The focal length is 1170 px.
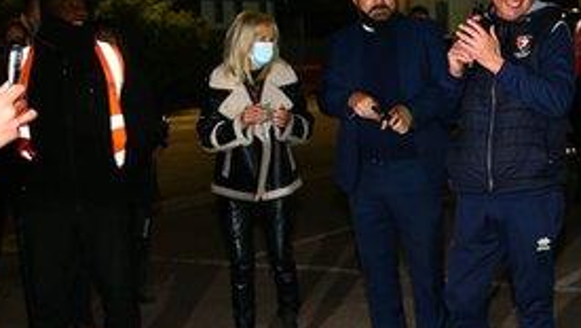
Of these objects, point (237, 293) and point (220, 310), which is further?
point (220, 310)

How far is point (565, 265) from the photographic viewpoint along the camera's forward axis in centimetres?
820

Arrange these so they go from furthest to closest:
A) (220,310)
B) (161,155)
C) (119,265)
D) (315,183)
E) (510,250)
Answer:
(161,155) → (315,183) → (220,310) → (119,265) → (510,250)

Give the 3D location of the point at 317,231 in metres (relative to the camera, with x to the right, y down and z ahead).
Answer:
(0.24, 0.58, 10.02)

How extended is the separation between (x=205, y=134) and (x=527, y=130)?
1.93m

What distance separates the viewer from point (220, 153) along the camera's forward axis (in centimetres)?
612

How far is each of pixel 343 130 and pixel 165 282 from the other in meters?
3.11

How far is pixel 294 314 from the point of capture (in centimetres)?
626

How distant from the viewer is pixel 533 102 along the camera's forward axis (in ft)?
14.8

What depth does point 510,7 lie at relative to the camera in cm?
471

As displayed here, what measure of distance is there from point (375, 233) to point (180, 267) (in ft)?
11.2

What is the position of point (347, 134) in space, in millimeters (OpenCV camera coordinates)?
(272, -140, 5567)

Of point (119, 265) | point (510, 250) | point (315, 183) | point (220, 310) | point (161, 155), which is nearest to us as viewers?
point (510, 250)

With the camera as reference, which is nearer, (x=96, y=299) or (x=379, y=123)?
(x=379, y=123)

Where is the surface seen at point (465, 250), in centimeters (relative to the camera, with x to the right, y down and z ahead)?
(72, 36, 476)

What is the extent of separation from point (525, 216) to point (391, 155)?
0.97 meters

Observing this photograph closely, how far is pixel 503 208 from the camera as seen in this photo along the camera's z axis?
184 inches

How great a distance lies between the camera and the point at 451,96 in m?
4.91

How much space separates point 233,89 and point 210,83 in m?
0.18

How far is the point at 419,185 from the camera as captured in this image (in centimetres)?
547

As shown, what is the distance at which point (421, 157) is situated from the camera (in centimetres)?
546

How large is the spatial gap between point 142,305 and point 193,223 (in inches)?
119
